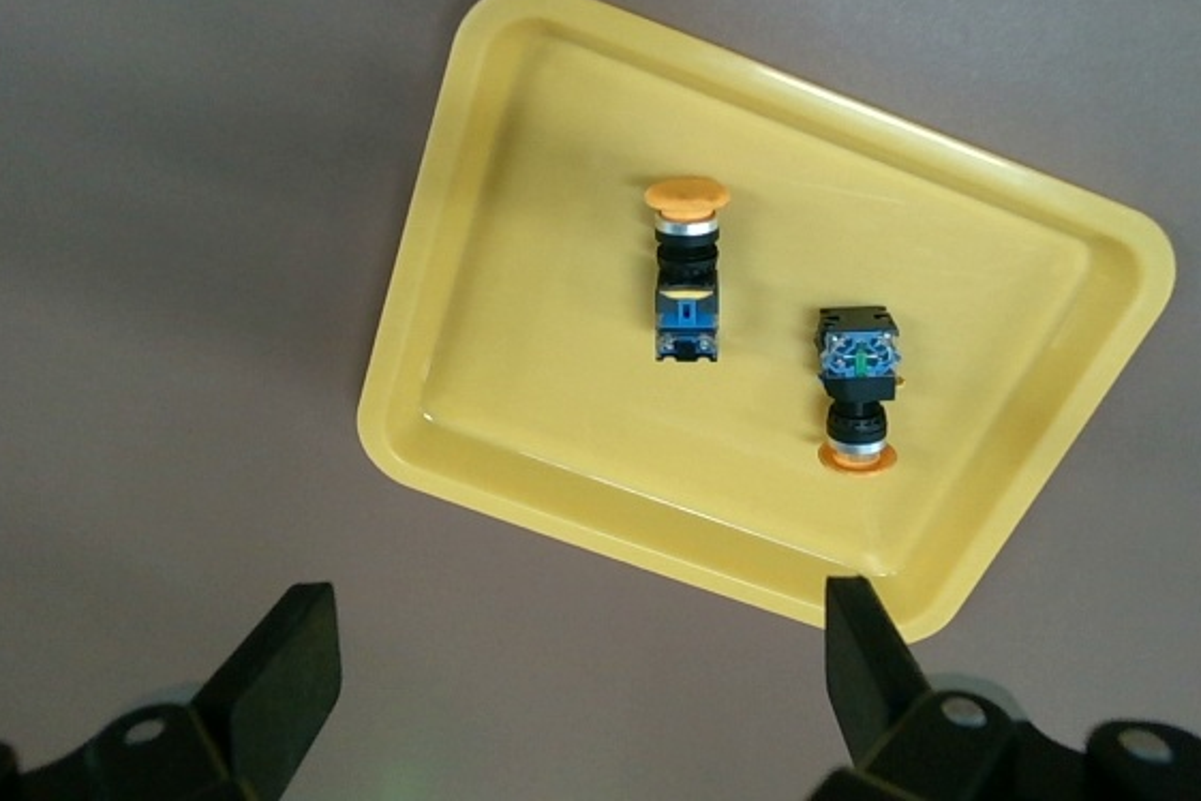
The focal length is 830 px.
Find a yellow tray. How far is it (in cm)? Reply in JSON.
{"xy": [519, 403], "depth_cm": 44.5}
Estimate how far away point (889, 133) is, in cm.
34.9
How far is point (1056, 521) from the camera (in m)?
0.443
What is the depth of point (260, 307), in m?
0.435
